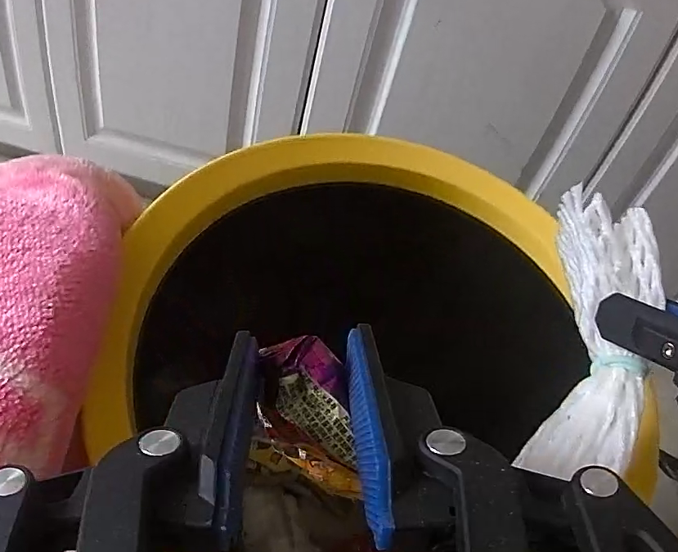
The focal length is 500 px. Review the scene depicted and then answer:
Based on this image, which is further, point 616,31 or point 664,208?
point 664,208

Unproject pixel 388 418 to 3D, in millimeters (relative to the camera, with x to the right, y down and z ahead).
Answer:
(9, 25, 87)

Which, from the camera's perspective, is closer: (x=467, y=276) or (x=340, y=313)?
(x=467, y=276)

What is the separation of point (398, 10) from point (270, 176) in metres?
0.348

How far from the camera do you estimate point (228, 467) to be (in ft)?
0.252

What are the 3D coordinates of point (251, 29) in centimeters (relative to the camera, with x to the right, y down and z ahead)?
(-10.0, -28.8, 53.5)

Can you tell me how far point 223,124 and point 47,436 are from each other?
59.5cm

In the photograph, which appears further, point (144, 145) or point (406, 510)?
point (144, 145)

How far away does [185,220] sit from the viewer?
0.726ft

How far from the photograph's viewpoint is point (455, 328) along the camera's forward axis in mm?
346

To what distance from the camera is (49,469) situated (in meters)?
0.119

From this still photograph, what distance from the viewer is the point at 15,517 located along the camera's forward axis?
5.6 centimetres

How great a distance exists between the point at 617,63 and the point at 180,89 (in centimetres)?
55.4

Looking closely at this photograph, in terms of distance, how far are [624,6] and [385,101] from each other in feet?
1.024

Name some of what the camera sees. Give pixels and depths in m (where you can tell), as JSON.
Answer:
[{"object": "yellow bin", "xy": [168, 232], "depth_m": 0.214}, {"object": "net", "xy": [611, 265]}, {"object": "colourful wrapper", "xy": [303, 400], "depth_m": 0.117}]

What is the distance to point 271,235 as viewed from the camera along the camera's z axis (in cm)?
28.1

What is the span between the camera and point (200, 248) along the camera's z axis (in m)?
0.238

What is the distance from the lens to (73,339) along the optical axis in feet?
0.449
